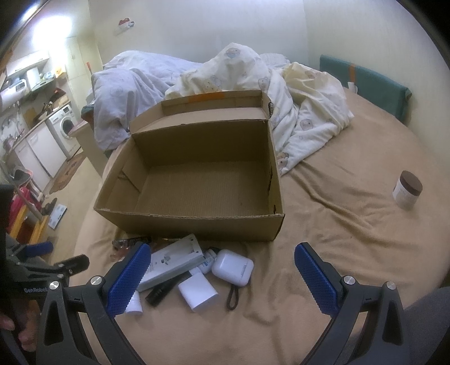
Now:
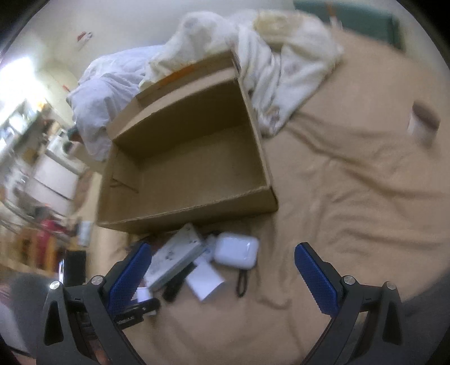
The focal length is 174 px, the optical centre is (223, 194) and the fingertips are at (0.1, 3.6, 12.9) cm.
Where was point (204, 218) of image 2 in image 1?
[207, 232]
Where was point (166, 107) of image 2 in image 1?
[193, 124]
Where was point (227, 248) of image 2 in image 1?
[226, 264]
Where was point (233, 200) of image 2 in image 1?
[244, 220]
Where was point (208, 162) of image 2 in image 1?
[217, 186]
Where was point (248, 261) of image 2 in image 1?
[243, 279]
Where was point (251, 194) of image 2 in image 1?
[264, 218]
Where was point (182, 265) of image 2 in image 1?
[177, 271]
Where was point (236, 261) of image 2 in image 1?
[233, 277]
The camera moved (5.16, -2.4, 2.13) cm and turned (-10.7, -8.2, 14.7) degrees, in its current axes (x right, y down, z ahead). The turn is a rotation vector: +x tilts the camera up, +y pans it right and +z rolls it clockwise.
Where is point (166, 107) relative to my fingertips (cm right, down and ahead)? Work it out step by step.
Match in image 1: (193, 124)
Lens distortion: too large to triangulate
Depth by eye ≈ 25.0 cm
Right of the camera ≈ -9.5 cm
Down from the camera ≈ -14.5 cm
Offset = (right, down, depth) − fingertips = (-9.5, -14.5, 25.0) − (0.1, 3.6, 12.9) = (-9.6, -18.1, 12.1) cm
Between the fingers? no
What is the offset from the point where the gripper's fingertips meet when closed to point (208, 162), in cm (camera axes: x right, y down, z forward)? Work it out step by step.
Match in image 1: (217, 186)
Lens distortion: small
With the camera's turn undone = (217, 186) rotated by (10.7, 8.2, -14.7) degrees = (236, 152)
Disparity in x = 236 − 208 = 28 px
Pixels from centre = 236 − 223 = 13 px
Depth = (focal length × move right − pixels from centre × move ahead) ÷ disparity = (174 × 5.16 − 13 × 2.13) ÷ 28 = (897.84 − 27.69) ÷ 28 = 870.15 ÷ 28 = 31.1 cm
Right of the camera = (x − centre x) × depth ÷ focal length = (208 − 223) × 31.1 ÷ 174 = -2.7 cm
Down from the camera = (y − centre y) × depth ÷ focal length = (162 − 194) × 31.1 ÷ 174 = -5.7 cm
Offset = (right, down, depth) − fingertips = (-2.7, -5.7, 31.1) − (0.1, 3.6, 12.9) = (-2.8, -9.3, 18.2) cm
Between the fingers? no
